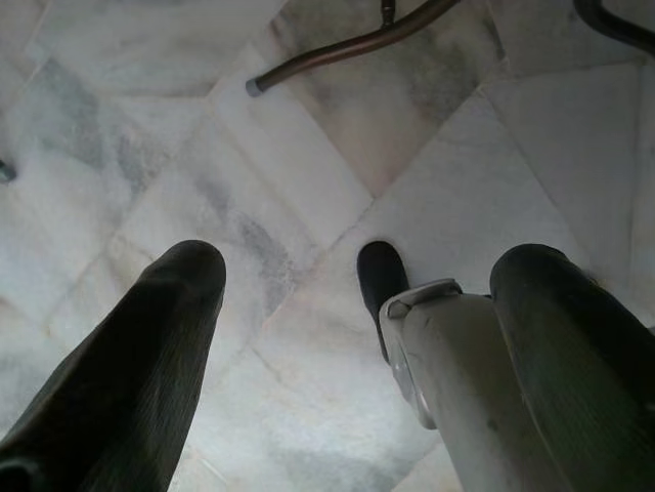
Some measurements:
need distance the surface at 143,139 to the surface at 351,317
Reply in plain English. That's roughly 43.6 centimetres.
Depth estimate for the surface at 143,139, please. Reply in plain English. Roughly 66.1 centimetres.
Tell me how far it is between the surface at 526,135 and the surface at 93,179. Reply in plain English. The distance is about 68.7 centimetres.
Say the depth of the surface at 526,135. Reply in plain English. I'd estimate 61.5 centimetres.
How far is the surface at 351,317 from where the picture was taken? Reply in plain English. About 63.8 centimetres.
